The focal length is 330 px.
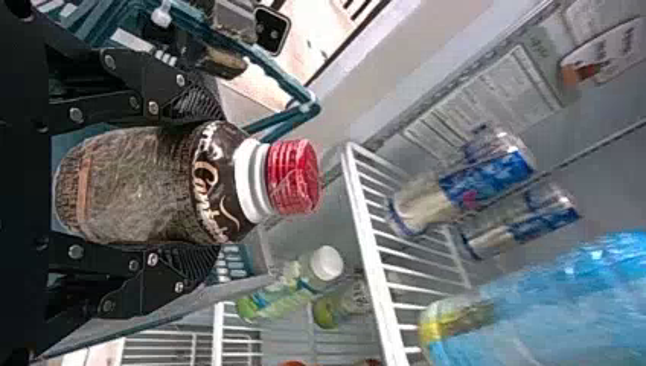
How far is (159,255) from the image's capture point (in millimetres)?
129

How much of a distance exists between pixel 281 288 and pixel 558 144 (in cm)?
41.7

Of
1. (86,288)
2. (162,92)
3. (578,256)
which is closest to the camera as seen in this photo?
(86,288)

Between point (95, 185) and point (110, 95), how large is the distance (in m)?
0.049

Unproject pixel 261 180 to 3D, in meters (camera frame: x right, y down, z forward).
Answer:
(-0.027, 0.000, 0.134)

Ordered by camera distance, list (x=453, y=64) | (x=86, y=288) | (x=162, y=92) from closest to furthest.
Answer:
(x=86, y=288) → (x=162, y=92) → (x=453, y=64)

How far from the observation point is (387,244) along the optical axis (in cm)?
32.9

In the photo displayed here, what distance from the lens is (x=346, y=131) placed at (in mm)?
372

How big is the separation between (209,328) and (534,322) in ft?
2.853

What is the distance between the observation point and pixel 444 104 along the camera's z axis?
356mm

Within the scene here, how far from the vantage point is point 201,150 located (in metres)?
0.130

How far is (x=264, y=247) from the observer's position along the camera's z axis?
0.335 metres

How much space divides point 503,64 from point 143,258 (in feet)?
1.137

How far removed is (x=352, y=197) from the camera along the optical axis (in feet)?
1.050

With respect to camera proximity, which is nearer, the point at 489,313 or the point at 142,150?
the point at 142,150

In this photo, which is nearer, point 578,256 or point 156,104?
point 156,104

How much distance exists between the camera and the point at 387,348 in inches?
9.46

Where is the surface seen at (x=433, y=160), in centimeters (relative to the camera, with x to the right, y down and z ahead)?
(13.7, -2.7, 43.2)

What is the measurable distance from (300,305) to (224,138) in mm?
347

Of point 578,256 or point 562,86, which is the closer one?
point 578,256

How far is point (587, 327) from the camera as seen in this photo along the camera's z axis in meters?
0.192

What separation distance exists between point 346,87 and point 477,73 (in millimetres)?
131

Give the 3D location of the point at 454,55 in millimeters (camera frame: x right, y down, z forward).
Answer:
(120, -119, 312)
